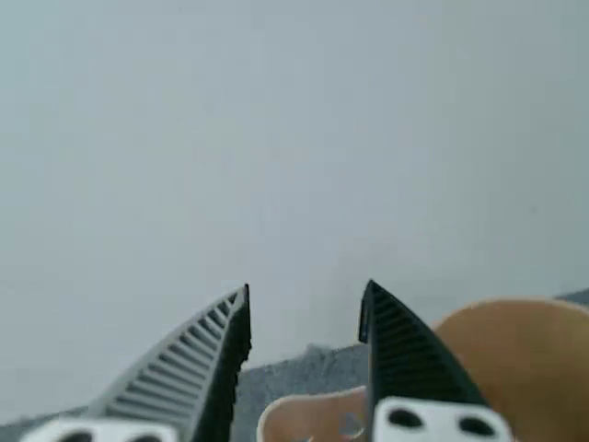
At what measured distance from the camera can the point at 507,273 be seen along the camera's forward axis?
431mm

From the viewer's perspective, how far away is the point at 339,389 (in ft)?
1.269

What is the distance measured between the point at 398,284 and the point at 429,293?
36 mm

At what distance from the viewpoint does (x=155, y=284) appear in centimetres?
38.0

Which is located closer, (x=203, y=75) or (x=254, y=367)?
(x=203, y=75)

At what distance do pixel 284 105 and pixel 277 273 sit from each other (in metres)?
0.155

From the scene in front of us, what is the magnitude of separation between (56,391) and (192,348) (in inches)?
15.99

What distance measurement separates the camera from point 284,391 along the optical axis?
0.397 metres

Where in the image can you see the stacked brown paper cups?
[524,367]

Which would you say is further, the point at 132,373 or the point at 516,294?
the point at 516,294

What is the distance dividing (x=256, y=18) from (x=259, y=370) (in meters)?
0.325

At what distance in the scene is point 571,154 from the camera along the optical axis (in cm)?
38.2

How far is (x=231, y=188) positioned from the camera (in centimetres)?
35.3

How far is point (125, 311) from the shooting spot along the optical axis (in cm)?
38.7

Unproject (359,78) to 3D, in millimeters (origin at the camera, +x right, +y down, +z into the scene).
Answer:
(52, -114, 329)

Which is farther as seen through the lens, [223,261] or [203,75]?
[223,261]

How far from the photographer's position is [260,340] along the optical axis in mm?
419

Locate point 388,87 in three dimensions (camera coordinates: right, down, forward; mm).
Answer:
(77, -108, 335)
